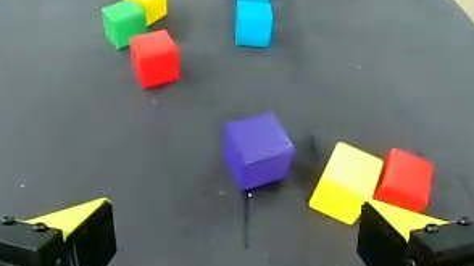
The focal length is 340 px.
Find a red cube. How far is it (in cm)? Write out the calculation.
Pixel: (153, 49)
Edge pixels: (150, 32), (161, 84)
Size in pixels = sqrt((161 - 150)^2 + (84 - 32)^2) = 53 px
Actual size: about 4.0 cm
Depth = focal length * actual size / size in pixels = 340 * 4.0 / 53 = 25.7 cm
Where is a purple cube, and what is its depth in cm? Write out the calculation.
Pixel: (258, 145)
Edge pixels: (248, 119), (268, 182)
Size in pixels = sqrt((268 - 248)^2 + (182 - 119)^2) = 66 px
Actual size: about 3.8 cm
Depth = focal length * actual size / size in pixels = 340 * 3.8 / 66 = 19.6 cm
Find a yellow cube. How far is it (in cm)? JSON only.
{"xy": [347, 181], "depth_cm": 16.7}
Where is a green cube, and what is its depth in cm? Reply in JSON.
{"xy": [121, 16], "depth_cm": 26.9}
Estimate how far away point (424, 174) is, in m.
0.171
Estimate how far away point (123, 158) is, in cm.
20.0
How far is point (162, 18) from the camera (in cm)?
32.6
